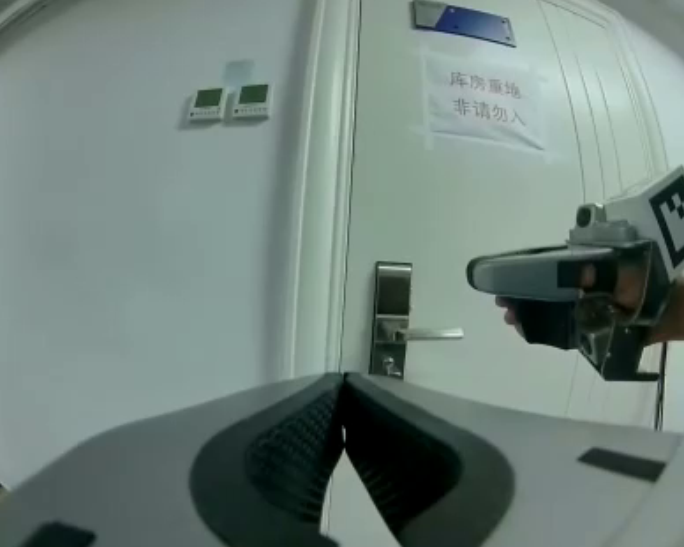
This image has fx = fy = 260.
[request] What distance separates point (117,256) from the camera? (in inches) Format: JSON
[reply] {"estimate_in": 20.5}
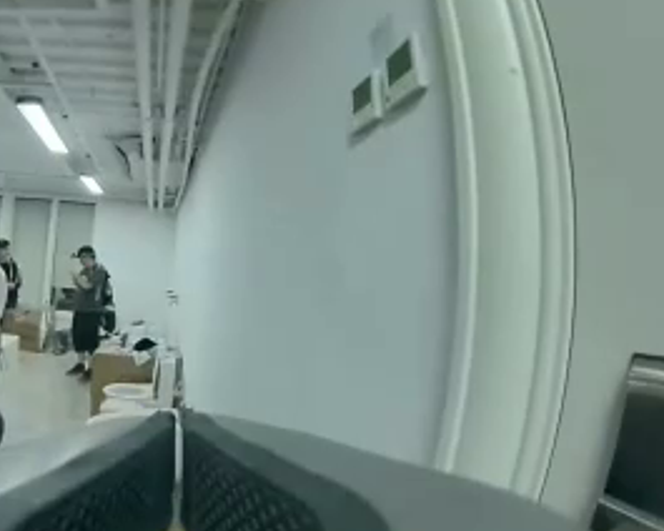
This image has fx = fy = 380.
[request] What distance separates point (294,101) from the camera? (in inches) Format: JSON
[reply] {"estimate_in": 38.6}
